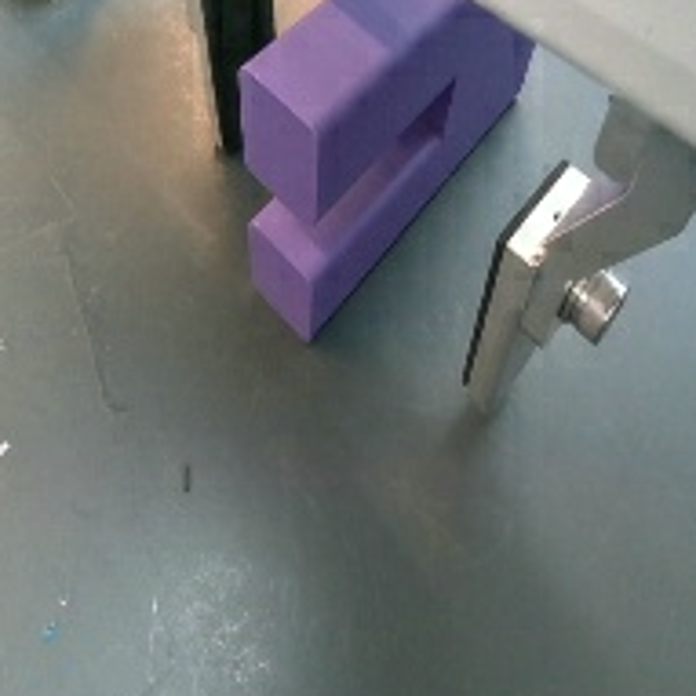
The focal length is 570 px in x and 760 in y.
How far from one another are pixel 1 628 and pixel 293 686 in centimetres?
5.9

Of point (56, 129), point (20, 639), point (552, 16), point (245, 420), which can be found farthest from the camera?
point (56, 129)

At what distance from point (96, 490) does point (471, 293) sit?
100 mm

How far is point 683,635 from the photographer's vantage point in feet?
0.403

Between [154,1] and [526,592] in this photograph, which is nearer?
[526,592]

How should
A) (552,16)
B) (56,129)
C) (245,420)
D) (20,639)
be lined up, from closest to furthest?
(552,16)
(20,639)
(245,420)
(56,129)

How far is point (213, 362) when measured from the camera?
0.139 m

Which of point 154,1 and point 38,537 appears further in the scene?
point 154,1

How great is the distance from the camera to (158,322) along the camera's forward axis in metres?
0.142

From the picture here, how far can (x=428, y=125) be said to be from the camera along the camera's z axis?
146 mm

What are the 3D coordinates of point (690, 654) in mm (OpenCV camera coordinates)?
(72, 48, 121)

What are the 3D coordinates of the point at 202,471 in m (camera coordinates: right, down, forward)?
(-0.033, 0.021, 0.128)

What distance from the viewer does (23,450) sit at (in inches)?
4.95

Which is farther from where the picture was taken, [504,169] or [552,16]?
[504,169]

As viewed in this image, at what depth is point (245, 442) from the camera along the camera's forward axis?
0.431 feet

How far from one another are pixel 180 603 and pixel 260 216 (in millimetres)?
66

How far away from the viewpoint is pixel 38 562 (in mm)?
117

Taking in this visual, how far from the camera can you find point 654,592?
4.95 inches

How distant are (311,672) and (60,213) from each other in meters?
0.112

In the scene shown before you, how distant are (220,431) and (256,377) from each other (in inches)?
0.53

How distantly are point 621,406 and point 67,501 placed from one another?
13.2cm

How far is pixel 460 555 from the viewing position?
0.125 meters

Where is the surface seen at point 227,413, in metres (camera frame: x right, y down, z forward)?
(-0.029, 0.012, 0.134)
